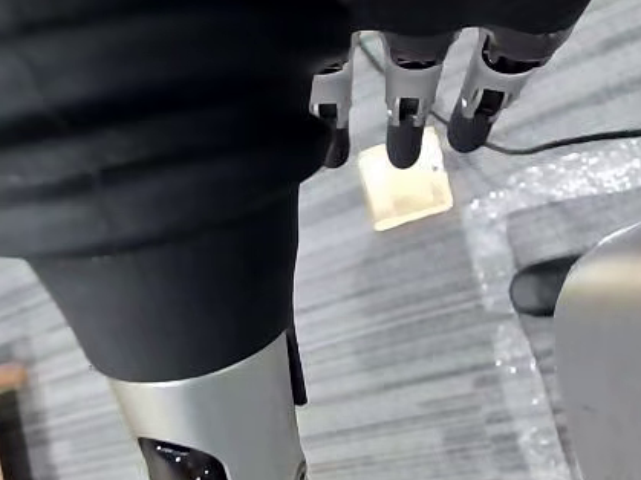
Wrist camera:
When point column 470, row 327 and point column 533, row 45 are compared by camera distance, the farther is point column 470, row 327.
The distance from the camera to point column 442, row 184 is 24.2 inches.
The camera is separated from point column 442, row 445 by 23.2 inches.
